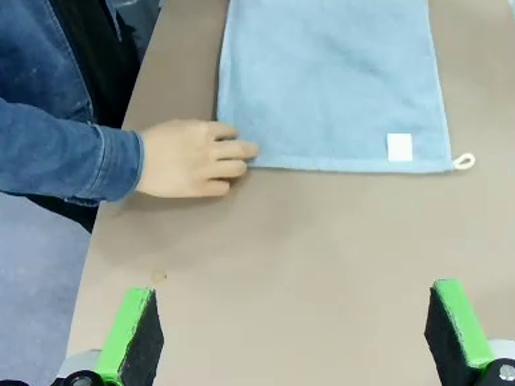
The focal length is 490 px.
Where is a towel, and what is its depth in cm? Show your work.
Location: (328, 82)
Edges: (221, 77), (438, 81)
Apparent size = √((438 - 221)² + (81 - 77)²) = 217 px
True size ≈ 31.3 cm
Depth = focal length × true size / apparent size = 490 × 31.3 / 217 = 70.7 cm
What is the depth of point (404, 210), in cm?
57.4
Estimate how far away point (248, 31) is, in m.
0.734
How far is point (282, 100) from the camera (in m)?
0.664
